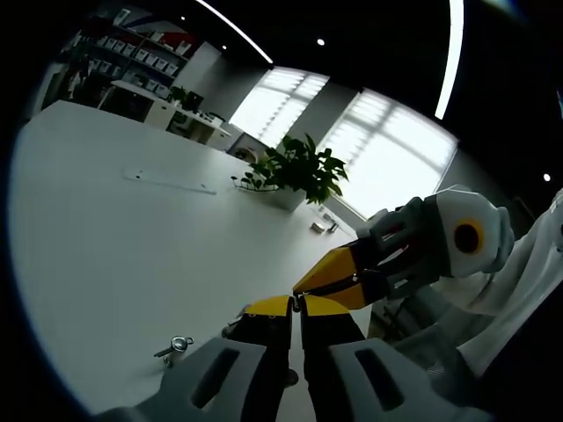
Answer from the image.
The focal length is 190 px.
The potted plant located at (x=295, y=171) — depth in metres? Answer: approx. 0.830 m
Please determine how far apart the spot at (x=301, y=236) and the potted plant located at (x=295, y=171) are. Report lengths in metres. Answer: approx. 0.304 m
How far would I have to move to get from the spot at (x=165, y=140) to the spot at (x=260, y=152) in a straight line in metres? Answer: approx. 1.511 m
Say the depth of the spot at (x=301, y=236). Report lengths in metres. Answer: approx. 0.702 m
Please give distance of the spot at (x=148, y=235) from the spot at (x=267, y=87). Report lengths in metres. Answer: approx. 4.393 m
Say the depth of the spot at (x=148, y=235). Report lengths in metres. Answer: approx. 0.227 m
